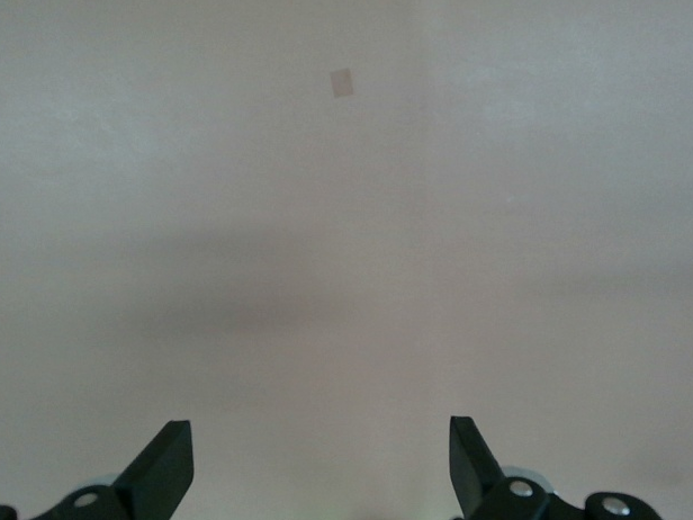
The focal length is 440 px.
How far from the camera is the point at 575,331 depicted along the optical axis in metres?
0.567

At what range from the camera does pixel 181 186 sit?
549 millimetres

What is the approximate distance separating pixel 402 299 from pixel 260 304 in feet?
0.617

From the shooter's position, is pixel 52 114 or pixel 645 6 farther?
pixel 52 114

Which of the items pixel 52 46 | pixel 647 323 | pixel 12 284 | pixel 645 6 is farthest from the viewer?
pixel 12 284

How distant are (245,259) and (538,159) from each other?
0.382 metres

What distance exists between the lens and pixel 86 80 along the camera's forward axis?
52.2 cm

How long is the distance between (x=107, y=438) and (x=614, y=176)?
785mm

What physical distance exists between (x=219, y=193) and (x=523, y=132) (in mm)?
375

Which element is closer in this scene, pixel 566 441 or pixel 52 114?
pixel 52 114

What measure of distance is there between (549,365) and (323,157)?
0.406 m

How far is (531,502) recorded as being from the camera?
0.322 ft

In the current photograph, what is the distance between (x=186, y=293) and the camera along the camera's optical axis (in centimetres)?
58.6

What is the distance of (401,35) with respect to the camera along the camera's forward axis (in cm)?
48.9

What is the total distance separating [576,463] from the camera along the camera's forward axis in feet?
2.027

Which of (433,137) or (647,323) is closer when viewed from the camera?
(433,137)

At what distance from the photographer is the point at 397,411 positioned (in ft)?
2.011

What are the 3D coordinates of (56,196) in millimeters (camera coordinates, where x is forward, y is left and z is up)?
(561, 373, 82)

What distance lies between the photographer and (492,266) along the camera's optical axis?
1.808ft

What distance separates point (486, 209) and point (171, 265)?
1.348ft

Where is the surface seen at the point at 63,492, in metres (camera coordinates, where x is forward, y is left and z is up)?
(0.682, 0.444, -0.365)

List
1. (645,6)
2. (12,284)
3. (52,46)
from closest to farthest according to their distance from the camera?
(645,6)
(52,46)
(12,284)

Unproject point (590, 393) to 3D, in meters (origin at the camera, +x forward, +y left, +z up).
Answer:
(0.588, -0.333, -0.183)
